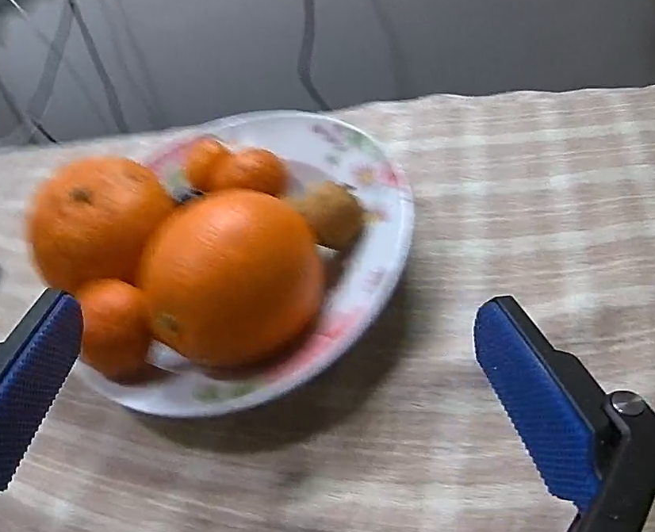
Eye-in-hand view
* **measured depth of the plate seen at (383,167) (centimetres):** 22.9
* **the brownish kiwi-like fruit seen at (331,215) depth (centimetres):** 21.1
* **far object point (69,249) vs point (537,166):** point (537,166)
* **distance between the brownish kiwi-like fruit seen at (331,215) and point (344,237) (centimetres):** 1.1
* **true distance the plate seen at (383,167) to the large orange seen at (232,278) (centimetres):** 10.0
